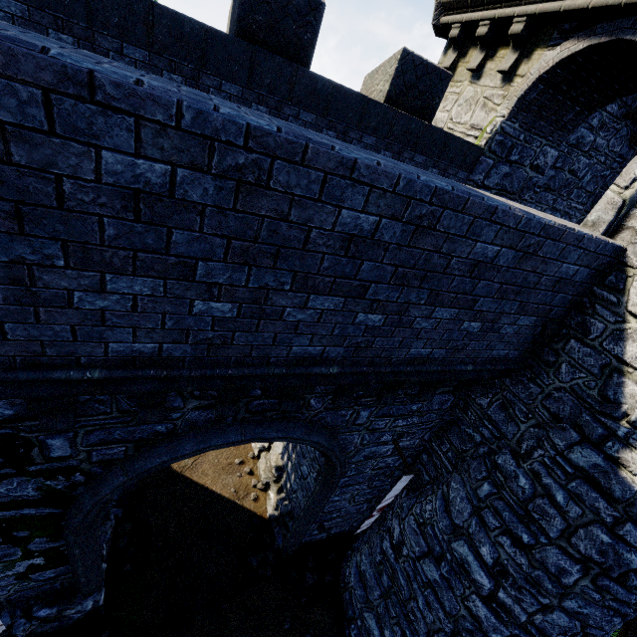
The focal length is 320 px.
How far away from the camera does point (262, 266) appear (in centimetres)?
306

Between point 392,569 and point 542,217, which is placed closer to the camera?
point 542,217

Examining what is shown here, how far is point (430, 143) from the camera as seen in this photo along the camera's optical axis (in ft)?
22.0

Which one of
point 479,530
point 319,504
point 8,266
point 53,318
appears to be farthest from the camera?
point 319,504

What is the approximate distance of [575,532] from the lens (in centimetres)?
515

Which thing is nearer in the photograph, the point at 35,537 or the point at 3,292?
the point at 3,292

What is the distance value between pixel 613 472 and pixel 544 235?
12.5 feet

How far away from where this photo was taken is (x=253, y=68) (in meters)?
4.99

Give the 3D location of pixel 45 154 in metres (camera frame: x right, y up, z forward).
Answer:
(-1.76, 1.06, 2.05)

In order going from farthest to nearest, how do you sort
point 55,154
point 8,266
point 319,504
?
point 319,504 → point 8,266 → point 55,154

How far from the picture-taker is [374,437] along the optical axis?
719 cm

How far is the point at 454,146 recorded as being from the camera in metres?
6.92

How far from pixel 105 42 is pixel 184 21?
111cm

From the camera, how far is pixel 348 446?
7.04 m

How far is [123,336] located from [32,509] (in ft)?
13.6

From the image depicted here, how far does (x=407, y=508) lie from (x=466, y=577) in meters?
1.91

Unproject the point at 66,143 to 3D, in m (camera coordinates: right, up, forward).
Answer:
(-1.63, 1.13, 2.05)

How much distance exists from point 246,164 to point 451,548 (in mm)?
8071

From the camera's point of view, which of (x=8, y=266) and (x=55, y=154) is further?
(x=8, y=266)

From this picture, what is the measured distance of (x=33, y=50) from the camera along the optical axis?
178cm

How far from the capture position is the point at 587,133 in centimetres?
984

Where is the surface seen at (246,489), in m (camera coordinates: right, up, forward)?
(-2.58, -6.09, 11.37)

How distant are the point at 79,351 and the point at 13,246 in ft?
3.53
